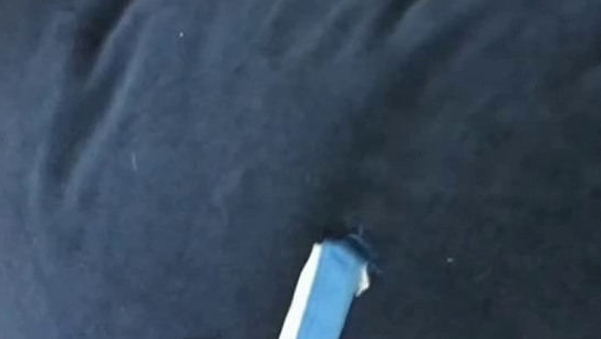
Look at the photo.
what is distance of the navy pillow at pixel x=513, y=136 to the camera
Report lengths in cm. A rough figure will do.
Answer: 21 cm
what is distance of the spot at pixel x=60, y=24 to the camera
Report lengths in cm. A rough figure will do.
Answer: 31 cm
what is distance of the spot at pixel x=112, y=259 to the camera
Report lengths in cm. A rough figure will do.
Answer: 28 cm
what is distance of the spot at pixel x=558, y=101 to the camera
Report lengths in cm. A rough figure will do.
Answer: 21 cm
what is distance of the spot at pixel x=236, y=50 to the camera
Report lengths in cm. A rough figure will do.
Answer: 26 cm
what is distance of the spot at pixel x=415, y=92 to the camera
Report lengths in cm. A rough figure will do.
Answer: 23 cm
